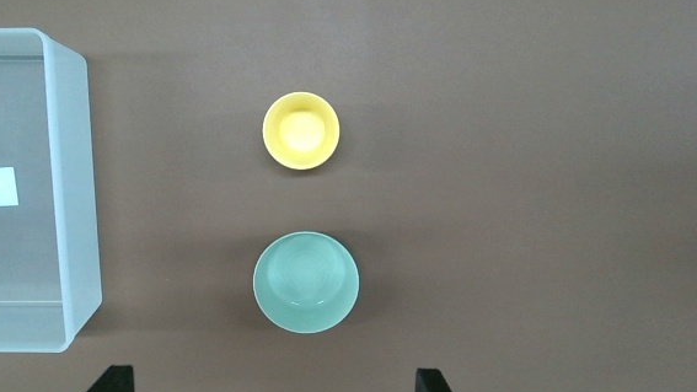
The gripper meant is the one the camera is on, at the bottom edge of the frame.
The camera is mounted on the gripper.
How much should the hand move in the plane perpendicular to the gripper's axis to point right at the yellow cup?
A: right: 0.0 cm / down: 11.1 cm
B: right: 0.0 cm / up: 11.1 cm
B: right: 0.0 cm / up: 11.1 cm
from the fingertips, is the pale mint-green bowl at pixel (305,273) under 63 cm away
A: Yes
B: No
A: Yes
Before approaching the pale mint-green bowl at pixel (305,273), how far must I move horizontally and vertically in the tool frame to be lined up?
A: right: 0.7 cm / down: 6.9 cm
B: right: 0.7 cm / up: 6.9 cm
A: right: 0.7 cm / down: 6.9 cm
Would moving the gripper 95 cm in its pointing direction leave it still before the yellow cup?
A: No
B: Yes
A: No
